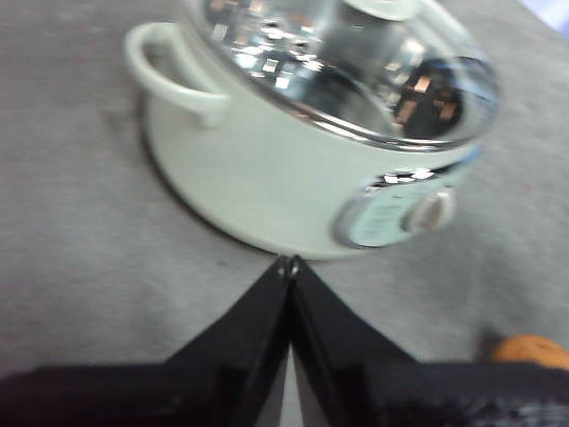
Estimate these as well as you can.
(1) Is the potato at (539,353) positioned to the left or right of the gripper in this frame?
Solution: From the hand's current position, the potato at (539,353) is to the right.
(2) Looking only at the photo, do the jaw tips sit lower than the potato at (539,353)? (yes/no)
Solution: No.
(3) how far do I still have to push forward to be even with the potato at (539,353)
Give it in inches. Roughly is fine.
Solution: The along-axis distance from the fingertips to the potato at (539,353) works out to 6 in.
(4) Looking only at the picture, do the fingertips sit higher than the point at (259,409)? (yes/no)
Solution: Yes.
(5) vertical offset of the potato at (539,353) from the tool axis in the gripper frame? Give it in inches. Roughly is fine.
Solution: In gripper coordinates, the vertical correction needed to align with the potato at (539,353) is 6 in down.
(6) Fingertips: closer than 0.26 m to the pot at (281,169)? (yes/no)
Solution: yes
